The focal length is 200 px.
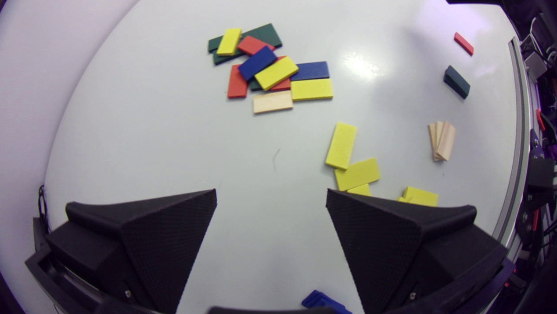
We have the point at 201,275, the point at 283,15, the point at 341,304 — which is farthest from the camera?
the point at 283,15

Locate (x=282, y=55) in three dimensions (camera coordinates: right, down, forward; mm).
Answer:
(5, -116, 208)

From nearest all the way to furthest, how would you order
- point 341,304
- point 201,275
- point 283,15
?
point 341,304, point 201,275, point 283,15

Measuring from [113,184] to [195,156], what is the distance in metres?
0.162

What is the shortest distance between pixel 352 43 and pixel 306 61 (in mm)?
65

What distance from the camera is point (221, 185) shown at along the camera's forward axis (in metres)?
0.195

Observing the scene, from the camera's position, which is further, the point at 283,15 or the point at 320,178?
the point at 283,15

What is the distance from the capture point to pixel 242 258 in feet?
0.594

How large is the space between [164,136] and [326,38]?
9.04 inches

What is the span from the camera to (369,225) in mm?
73

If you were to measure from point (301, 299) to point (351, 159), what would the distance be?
151 millimetres

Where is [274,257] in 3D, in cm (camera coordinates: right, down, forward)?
(-0.3, 9.8, 17.7)

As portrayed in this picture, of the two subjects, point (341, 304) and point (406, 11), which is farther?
point (406, 11)

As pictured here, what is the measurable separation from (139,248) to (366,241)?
86mm

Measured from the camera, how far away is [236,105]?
206 mm

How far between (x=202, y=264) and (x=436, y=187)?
26.3 cm

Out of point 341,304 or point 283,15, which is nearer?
point 341,304

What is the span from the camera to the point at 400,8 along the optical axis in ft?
0.642

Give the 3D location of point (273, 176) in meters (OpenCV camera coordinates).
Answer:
(-0.005, 0.019, 0.189)

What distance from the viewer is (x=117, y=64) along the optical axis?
265 mm

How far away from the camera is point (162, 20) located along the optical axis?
10.31 inches

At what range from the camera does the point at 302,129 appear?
0.192 metres

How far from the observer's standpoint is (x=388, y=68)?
0.614ft
